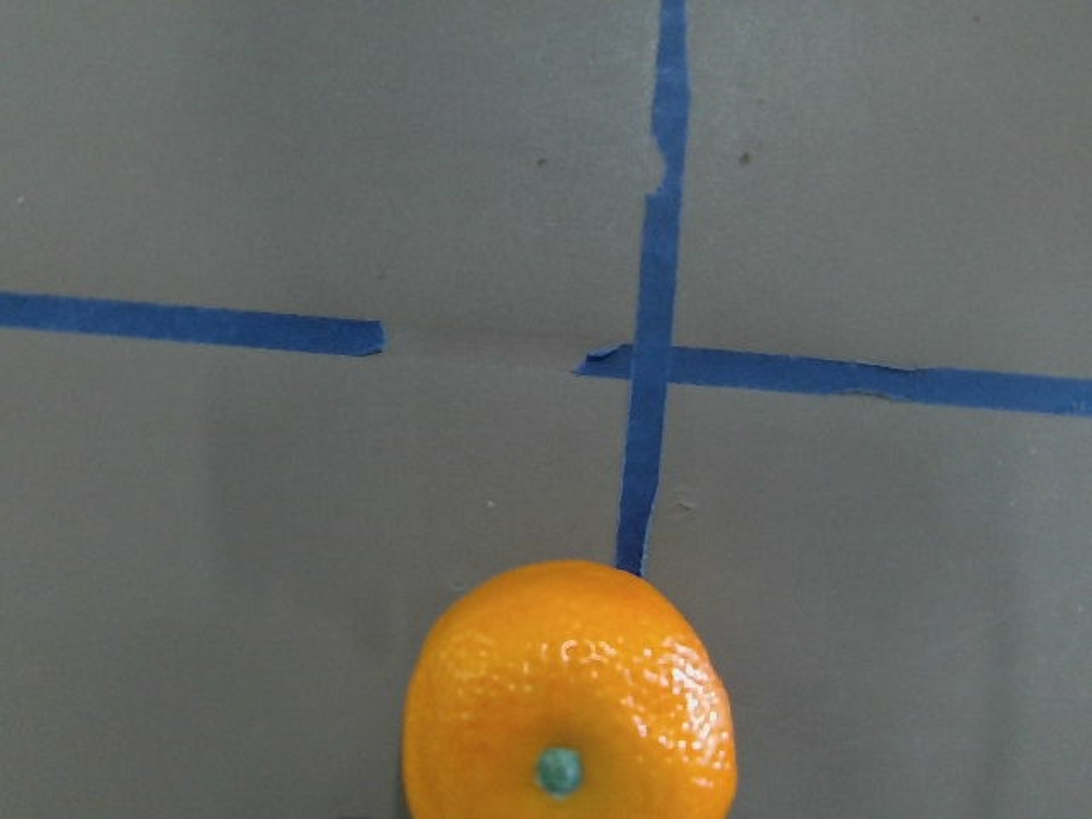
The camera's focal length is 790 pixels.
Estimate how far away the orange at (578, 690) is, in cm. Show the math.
Actual size ~ 6.7 cm
Endpoints: (408, 690), (724, 690)
Size in the image = 724 - 408 = 316 px
Depth = focal length * actual size / size in the image = 790 * 6.7 / 316 = 16.8 cm
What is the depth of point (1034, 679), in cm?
20.7
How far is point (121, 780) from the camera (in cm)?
21.0
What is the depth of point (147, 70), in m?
0.219
